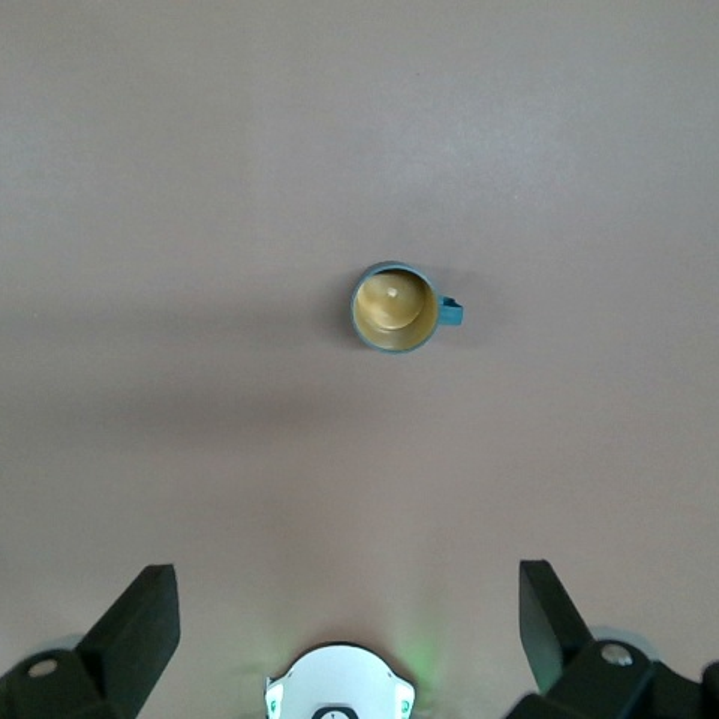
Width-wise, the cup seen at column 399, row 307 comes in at 0.094 m.
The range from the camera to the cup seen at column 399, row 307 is 0.619 m.
